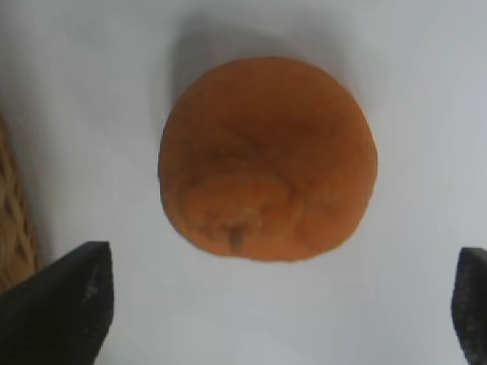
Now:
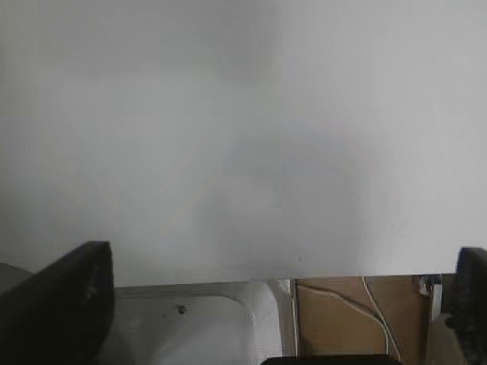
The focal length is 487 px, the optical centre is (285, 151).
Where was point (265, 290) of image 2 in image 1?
out of view
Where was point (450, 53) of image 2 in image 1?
out of view
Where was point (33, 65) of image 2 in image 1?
out of view
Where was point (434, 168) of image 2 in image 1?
out of view
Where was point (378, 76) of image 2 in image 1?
out of view
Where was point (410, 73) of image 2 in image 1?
out of view
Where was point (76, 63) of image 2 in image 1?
out of view
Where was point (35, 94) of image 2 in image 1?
out of view
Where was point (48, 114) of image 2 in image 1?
out of view
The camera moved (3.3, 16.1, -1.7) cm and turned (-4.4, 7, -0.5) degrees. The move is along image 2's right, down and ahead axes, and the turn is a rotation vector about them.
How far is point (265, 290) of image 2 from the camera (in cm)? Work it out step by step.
Match in image 1: out of view, so can't triangulate
Depth by eye ≈ 35.9 cm
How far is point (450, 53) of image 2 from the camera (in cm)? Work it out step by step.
Match in image 1: out of view, so can't triangulate
Depth by eye ≈ 26.9 cm
